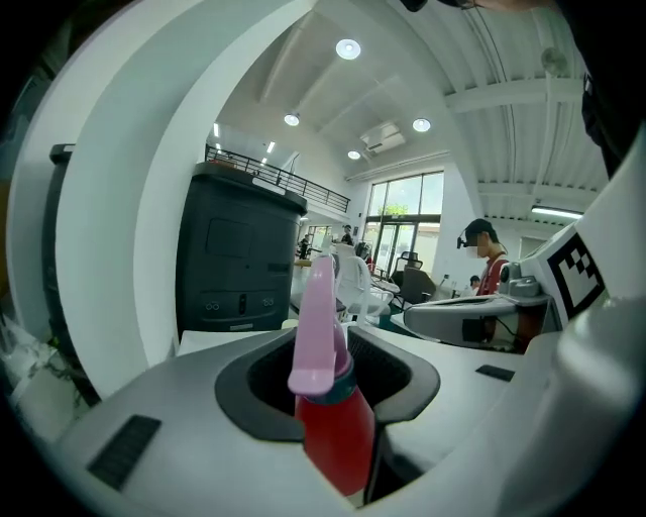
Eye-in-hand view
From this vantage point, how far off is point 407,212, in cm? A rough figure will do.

498 centimeters

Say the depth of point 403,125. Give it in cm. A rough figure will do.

350 centimeters

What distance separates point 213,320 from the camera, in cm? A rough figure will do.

47 centimeters

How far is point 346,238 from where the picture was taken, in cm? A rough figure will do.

437 centimeters

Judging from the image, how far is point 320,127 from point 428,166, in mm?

4133 millimeters

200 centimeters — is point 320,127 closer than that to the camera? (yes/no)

no

